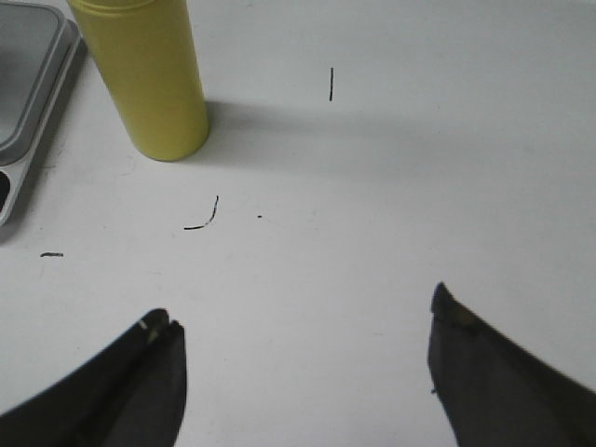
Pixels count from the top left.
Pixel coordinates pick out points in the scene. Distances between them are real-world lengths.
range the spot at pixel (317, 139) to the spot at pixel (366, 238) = 96 mm
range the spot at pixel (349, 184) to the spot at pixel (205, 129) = 123 mm
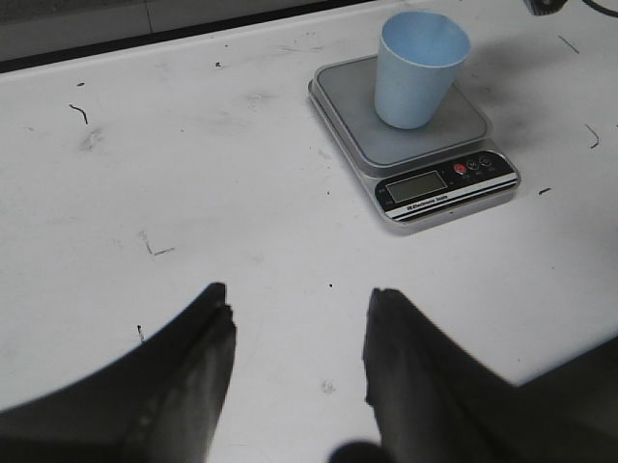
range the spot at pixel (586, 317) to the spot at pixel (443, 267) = 119 mm
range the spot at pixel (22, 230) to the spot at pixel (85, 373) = 144 mm
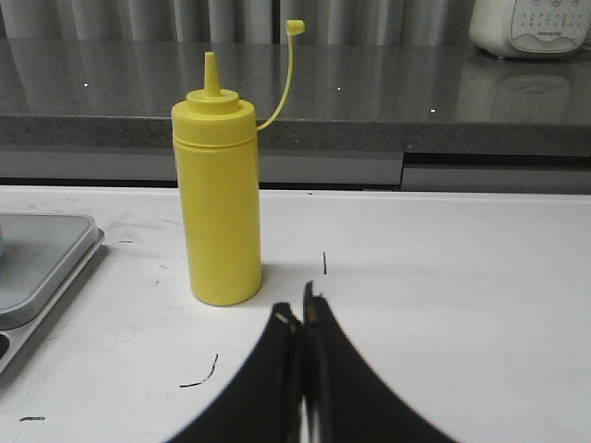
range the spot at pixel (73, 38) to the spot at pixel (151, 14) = 214 mm
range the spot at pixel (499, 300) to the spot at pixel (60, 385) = 350 mm
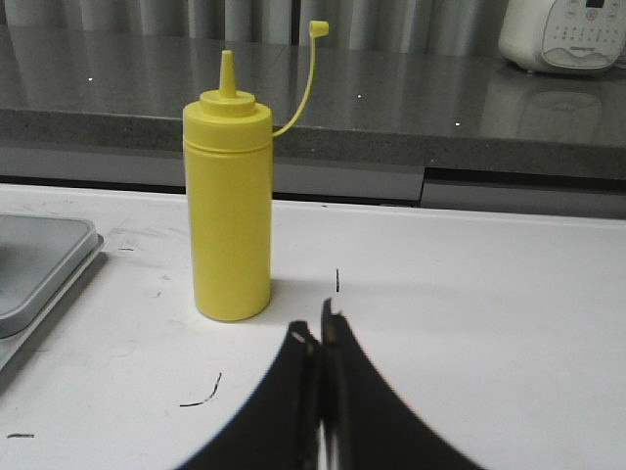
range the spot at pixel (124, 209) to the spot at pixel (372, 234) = 281 mm
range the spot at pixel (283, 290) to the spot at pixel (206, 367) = 108 mm
